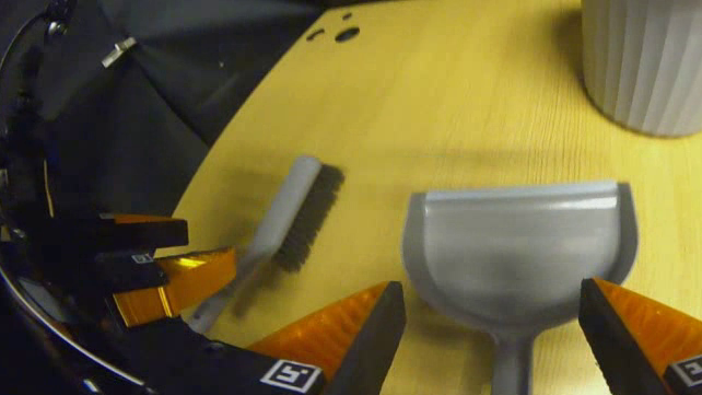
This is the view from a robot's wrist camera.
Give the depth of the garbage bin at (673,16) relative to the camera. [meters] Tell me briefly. From the viewpoint of this photo, the garbage bin at (673,16) is 0.128 meters away.
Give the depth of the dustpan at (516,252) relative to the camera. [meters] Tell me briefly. From the viewpoint of this photo, the dustpan at (516,252) is 0.257 meters away.
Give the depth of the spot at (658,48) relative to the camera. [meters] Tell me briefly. From the viewpoint of this photo, the spot at (658,48) is 0.159 meters away.
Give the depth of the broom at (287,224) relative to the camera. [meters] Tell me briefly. From the viewpoint of this photo, the broom at (287,224) is 0.335 meters away.
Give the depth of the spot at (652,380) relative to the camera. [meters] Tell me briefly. From the viewpoint of this photo, the spot at (652,380) is 0.058 meters away.
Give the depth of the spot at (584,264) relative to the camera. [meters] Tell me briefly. From the viewpoint of this photo, the spot at (584,264) is 0.223 meters away.
